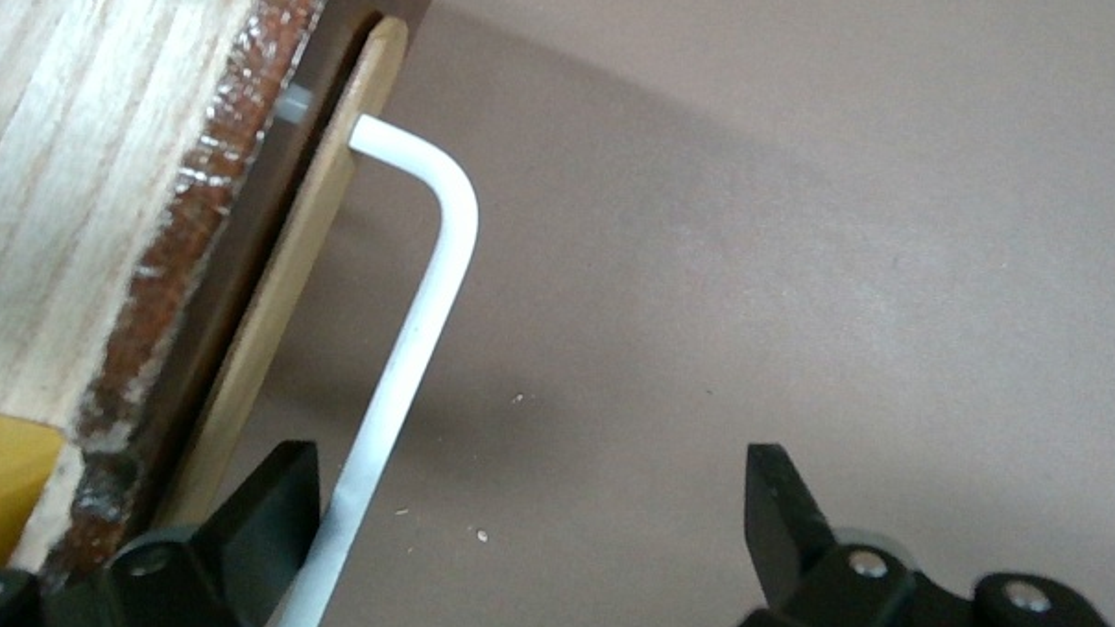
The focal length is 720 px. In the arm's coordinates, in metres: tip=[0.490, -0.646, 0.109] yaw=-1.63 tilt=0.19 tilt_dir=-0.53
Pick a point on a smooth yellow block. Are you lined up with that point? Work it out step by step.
Smooth yellow block: at (23, 450)
Where the gripper would land: (529, 394)
Gap right in the picture ≈ -0.111 m
Gap up in the picture ≈ 0.011 m (as if seen from straight overhead; perspective puts the point's pixel below the landing spot)
Picture right, in the arm's axes = (cos(yaw), sin(yaw)) = (cos(-1.63), sin(-1.63)) = (-0.059, -0.998)
Picture up, in the arm's axes = (-sin(yaw), cos(yaw)) = (0.998, -0.059)
Move = gap right × picture right + gap up × picture up = -0.111 × (-0.059, -0.998) + 0.011 × (0.998, -0.059) = (0.018, 0.110) m
New position = tip + move = (0.490, -0.646) + (0.018, 0.110) = (0.508, -0.536) m
Length of the move = √(0.018² + 0.110²) = 0.111 m
Lined up (within 0.02 m)? 0.111 ≥ 0.02, so no
